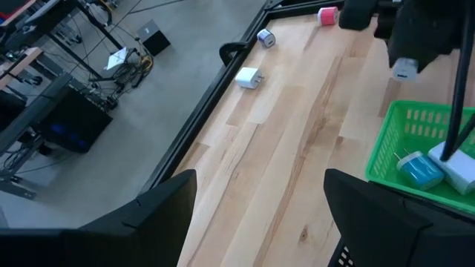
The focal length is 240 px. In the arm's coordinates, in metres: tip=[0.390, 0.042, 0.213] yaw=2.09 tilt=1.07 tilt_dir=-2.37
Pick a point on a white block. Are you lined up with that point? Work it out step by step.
White block: at (462, 170)
Spot straight below the gripper: (334, 265)
Gap right in the image ≈ 0.147 m
Gap up in the image ≈ 0.070 m
Image right, in the arm's axes = (cos(yaw), sin(yaw)) = (cos(2.09), sin(2.09)) = (-0.496, 0.868)
Image up, in the arm's axes = (-sin(yaw), cos(yaw)) = (-0.868, -0.496)
Move = gap right · image right + gap up · image up = 0.147 · (-0.496, 0.868) + 0.070 · (-0.868, -0.496) = (-0.134, 0.093) m
Target = tip + move = (0.390, 0.042) + (-0.134, 0.093) = (0.256, 0.135) m
Distance to move = √((-0.134)² + 0.093²) = 0.163 m
Lined up (within 0.02 m)? 0.163 ≥ 0.02, so no
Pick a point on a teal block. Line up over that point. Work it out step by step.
Teal block: at (418, 170)
Spot straight below the gripper: (334, 265)
Gap right in the image ≈ 0.113 m
Gap up in the image ≈ 0.081 m
Image right, in the arm's axes = (cos(yaw), sin(yaw)) = (cos(2.09), sin(2.09)) = (-0.496, 0.868)
Image up, in the arm's axes = (-sin(yaw), cos(yaw)) = (-0.868, -0.496)
Move = gap right · image right + gap up · image up = 0.113 · (-0.496, 0.868) + 0.081 · (-0.868, -0.496) = (-0.126, 0.058) m
Target = tip + move = (0.390, 0.042) + (-0.126, 0.058) = (0.264, 0.100) m
Distance to move = √((-0.126)² + 0.058²) = 0.139 m
Lined up to begin with (within 0.02 m)? 0.139 ≥ 0.02, so no
